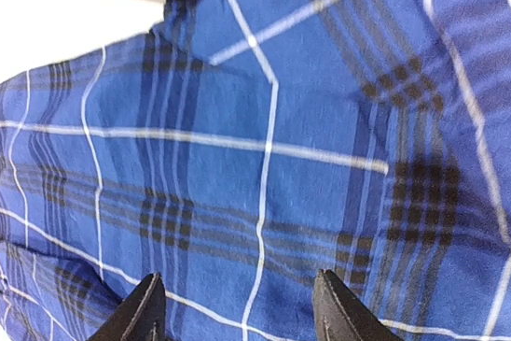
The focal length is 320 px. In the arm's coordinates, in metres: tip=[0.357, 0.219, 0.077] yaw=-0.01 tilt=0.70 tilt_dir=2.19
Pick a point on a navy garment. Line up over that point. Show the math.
Navy garment: pixel (322, 109)
Where the gripper would land: (298, 239)
Gap right in the picture ≈ 0.014 m
Gap up in the picture ≈ 0.066 m
Picture right, in the arm's axes = (cos(yaw), sin(yaw)) = (cos(-0.01), sin(-0.01)) = (1.000, -0.010)
Picture up, in the arm's axes = (-sin(yaw), cos(yaw)) = (0.010, 1.000)
Move = gap right × picture right + gap up × picture up = 0.014 × (1.000, -0.010) + 0.066 × (0.010, 1.000) = (0.015, 0.066) m
New position = tip + move = (0.357, 0.219) + (0.015, 0.066) = (0.372, 0.285) m
Distance to move = √(0.015² + 0.066²) = 0.068 m
Lined up before moving (within 0.02 m)? 0.068 ≥ 0.02, so no
